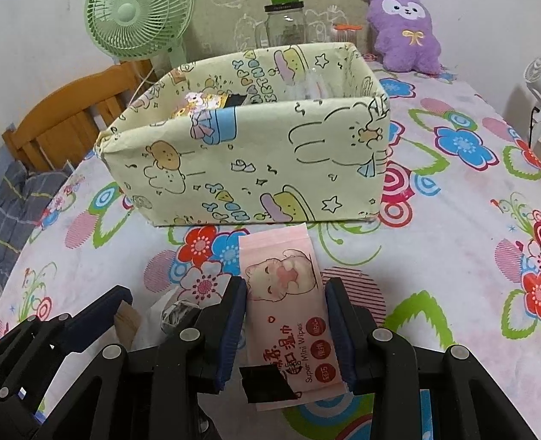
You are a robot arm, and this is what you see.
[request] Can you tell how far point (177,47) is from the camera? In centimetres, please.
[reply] 42.9
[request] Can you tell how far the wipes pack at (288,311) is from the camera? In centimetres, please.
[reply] 11.4
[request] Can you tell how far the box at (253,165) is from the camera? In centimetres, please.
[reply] 15.4
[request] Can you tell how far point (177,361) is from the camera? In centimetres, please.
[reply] 6.5
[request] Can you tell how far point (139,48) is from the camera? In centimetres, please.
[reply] 35.0
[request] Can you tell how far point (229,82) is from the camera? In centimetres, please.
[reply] 25.0
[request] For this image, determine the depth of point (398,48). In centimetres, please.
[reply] 35.9
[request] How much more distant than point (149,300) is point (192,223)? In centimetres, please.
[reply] 3.1
